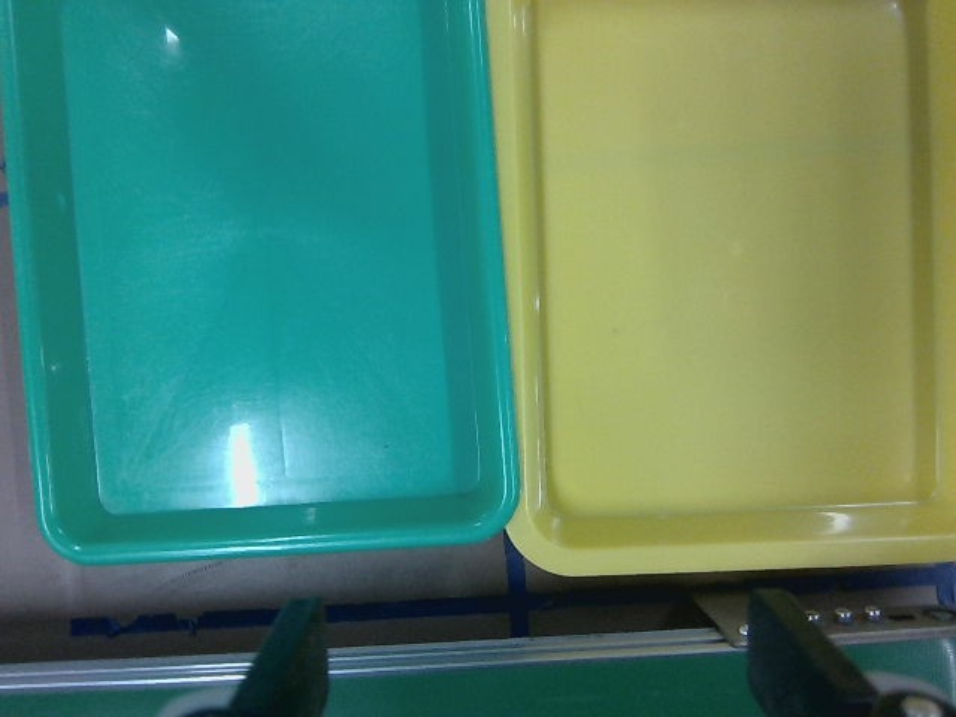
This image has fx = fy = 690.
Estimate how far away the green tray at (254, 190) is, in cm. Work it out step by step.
Physical span ≈ 24.5 cm
Opposite edges: (18, 286), (501, 253)
Span in pixels = √((501 - 18)² + (286 - 253)²) = 484 px
Depth = focal length × physical span / span in pixels = 690 × 24.5 / 484 = 34.9 cm
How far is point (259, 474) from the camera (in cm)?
37.3
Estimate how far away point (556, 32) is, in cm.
36.7
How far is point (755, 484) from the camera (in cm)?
37.6
